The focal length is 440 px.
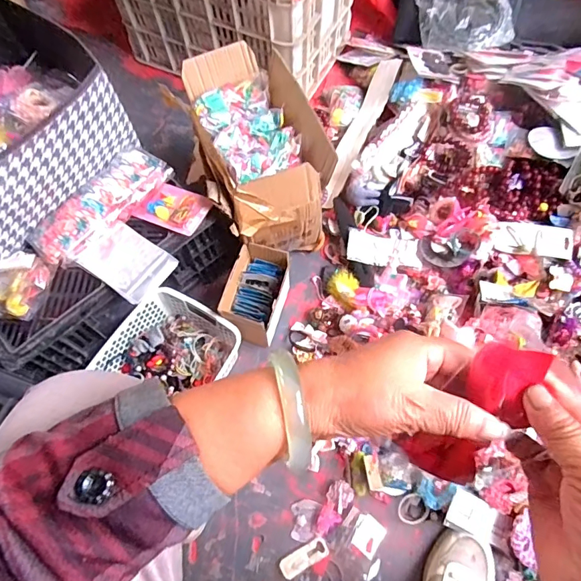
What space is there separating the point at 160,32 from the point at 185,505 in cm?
111.4

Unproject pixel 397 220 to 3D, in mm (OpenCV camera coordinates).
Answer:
(222, -146, 915)

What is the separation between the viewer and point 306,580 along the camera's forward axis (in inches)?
26.51

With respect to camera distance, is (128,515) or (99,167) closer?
(128,515)

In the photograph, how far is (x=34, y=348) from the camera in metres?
0.66

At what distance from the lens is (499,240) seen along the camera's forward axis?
0.85 metres

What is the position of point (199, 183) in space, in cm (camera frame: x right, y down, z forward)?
(-15.6, -18.3, 74.9)

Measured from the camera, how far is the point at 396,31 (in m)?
1.11

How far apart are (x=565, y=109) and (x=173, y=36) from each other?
0.86m

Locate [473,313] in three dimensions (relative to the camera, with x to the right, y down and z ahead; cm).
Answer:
(31.2, 3.9, 74.9)

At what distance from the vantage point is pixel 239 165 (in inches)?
28.42

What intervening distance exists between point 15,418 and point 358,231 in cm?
67.8

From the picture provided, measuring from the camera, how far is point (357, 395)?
0.812 ft

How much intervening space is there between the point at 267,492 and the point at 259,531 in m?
0.06

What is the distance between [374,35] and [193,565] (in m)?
1.27

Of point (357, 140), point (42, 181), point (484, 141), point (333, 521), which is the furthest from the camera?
point (357, 140)

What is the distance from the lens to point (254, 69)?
0.82 m

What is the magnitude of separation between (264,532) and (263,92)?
2.460ft

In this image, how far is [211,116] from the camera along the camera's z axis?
2.594 ft

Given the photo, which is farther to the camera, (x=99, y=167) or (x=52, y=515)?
(x=99, y=167)

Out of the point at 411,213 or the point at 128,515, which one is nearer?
the point at 128,515

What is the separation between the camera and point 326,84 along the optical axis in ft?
3.66

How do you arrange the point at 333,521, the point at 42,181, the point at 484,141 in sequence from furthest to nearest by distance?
the point at 484,141, the point at 333,521, the point at 42,181
